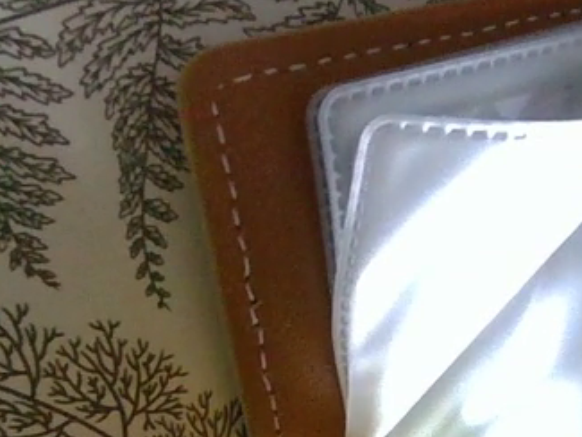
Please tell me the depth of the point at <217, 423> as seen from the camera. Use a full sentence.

The range from the camera to the point at <217, 423> is 3 inches.

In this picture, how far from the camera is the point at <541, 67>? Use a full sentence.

In camera coordinates, the point at <541, 67> has a depth of 3 inches.

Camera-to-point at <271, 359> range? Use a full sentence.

The distance from the camera to the point at <271, 359> is 3 inches.

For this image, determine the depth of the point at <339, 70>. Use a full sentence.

The distance from the camera to the point at <339, 70> is 3 inches.

